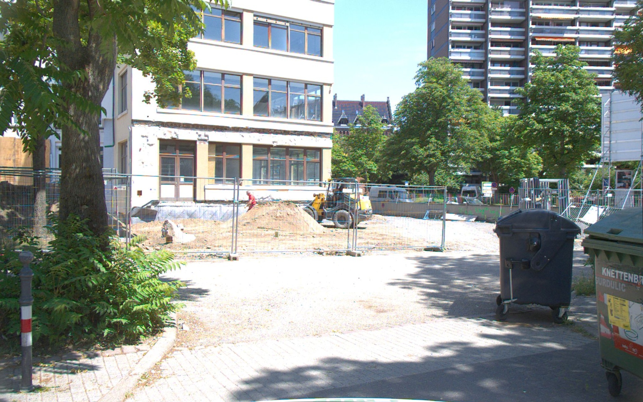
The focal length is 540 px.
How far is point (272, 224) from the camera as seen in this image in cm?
2461

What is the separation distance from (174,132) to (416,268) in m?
23.0

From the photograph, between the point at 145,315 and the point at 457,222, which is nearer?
the point at 145,315

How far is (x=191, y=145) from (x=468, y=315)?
33612 millimetres

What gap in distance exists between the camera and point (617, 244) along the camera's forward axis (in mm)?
4068

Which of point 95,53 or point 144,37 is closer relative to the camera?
point 144,37

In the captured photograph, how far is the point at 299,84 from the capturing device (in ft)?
123

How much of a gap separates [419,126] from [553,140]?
13429 millimetres

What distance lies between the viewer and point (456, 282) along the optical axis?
10535mm

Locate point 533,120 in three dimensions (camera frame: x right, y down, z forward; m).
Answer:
(13.62, -4.85, 35.51)

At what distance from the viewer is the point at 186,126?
32.4 m

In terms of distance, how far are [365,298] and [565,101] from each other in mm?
31233

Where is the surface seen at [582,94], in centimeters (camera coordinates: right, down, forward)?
(1627, -625, 3442)

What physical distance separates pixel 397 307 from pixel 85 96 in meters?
4.98

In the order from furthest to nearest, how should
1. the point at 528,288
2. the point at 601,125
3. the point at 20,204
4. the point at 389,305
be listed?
the point at 601,125, the point at 20,204, the point at 389,305, the point at 528,288

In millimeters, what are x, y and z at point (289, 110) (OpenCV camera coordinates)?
(-2511, -5551, 35989)

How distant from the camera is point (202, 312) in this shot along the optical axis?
7262mm

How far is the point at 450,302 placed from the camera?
27.6 ft

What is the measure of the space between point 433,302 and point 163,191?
86.2 ft

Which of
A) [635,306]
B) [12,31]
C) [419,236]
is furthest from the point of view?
[419,236]

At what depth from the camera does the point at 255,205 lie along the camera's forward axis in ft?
94.1

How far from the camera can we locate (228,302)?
8185 millimetres

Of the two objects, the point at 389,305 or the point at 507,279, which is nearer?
the point at 507,279
